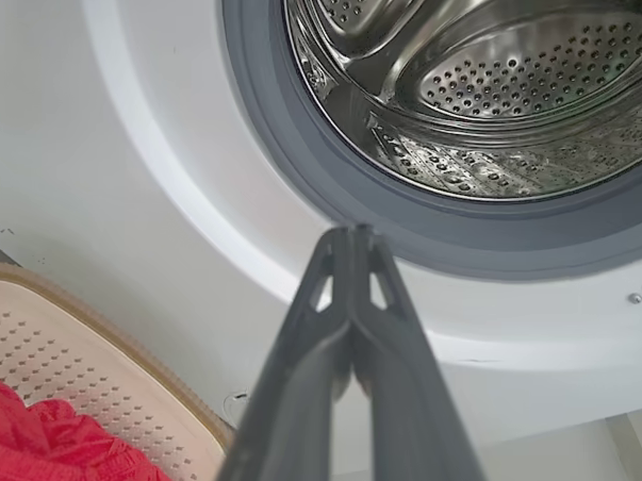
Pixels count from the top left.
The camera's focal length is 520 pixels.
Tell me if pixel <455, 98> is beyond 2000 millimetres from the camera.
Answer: No.
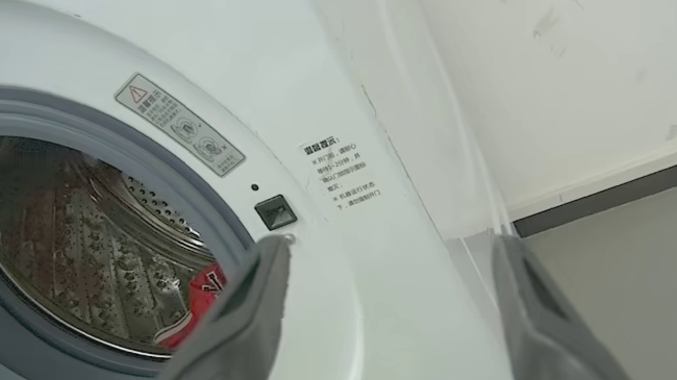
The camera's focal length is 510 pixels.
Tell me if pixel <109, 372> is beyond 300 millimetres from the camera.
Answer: Yes.
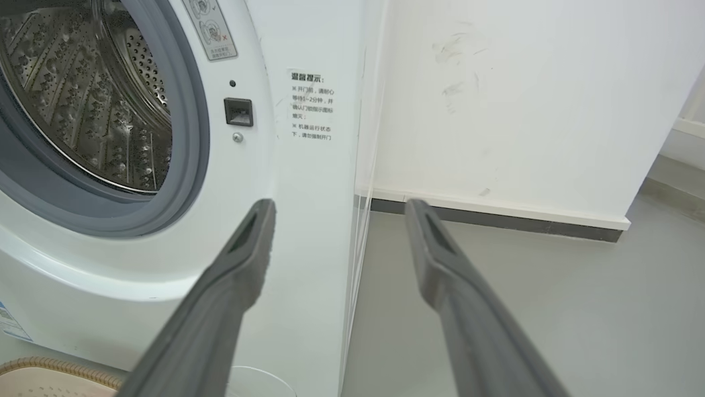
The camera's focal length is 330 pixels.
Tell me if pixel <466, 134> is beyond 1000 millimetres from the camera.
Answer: No.
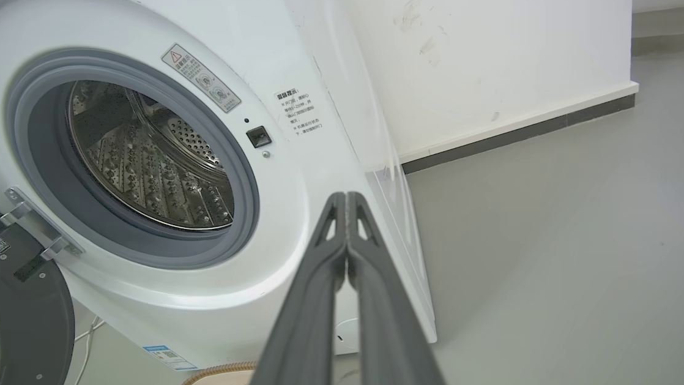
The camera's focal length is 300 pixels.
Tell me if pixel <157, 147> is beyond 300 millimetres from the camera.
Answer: Yes.
